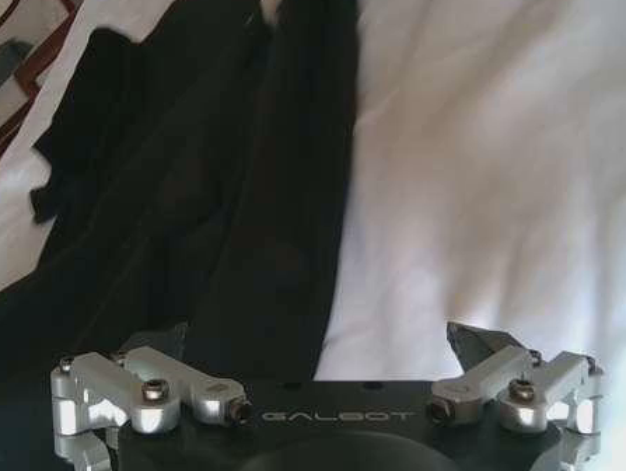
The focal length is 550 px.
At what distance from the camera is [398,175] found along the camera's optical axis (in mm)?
278

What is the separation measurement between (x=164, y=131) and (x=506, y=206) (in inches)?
12.47

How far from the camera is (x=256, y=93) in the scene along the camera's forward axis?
1.326 feet

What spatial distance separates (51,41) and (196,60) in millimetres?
1423

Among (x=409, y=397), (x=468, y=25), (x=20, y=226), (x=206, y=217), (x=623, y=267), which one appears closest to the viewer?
(x=409, y=397)

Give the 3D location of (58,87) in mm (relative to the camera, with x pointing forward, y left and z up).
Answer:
(911, 438, 254)

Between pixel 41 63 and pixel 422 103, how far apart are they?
180.8 centimetres

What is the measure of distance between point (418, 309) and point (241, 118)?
0.215 m

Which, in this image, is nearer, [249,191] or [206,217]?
[249,191]

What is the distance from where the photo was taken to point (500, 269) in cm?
22.8

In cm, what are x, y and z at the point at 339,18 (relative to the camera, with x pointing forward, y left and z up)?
(36.5, -1.8, 14.7)

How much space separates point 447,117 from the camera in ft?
0.901

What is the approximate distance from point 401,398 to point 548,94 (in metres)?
0.173

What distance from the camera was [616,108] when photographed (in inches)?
8.82

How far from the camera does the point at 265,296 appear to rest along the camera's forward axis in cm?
27.0

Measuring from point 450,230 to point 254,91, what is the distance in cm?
21.9

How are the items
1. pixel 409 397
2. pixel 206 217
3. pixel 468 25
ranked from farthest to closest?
pixel 206 217 → pixel 468 25 → pixel 409 397

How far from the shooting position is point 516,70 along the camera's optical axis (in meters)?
0.261

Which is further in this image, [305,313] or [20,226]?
[20,226]

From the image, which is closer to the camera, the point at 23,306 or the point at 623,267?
the point at 623,267

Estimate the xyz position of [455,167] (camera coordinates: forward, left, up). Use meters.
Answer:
(0.260, -0.067, 0.032)

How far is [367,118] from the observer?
1.028 feet

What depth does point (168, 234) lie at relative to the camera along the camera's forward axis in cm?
36.5
